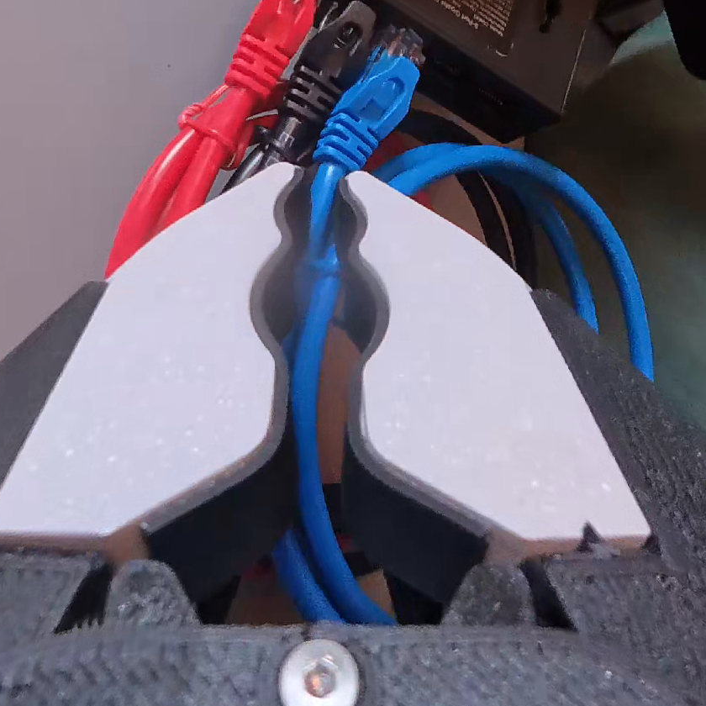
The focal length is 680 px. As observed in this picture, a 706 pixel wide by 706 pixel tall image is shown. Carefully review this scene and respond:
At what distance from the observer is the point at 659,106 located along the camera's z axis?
0.939 ft

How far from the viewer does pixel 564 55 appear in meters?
0.157

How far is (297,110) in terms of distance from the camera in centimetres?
12.8

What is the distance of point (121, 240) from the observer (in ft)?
0.396

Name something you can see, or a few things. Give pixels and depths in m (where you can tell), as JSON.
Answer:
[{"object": "red plug", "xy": [276, 25], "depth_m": 0.127}, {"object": "blue cord", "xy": [316, 357]}]

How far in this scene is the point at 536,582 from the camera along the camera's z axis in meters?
0.068

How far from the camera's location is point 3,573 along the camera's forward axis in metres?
0.064
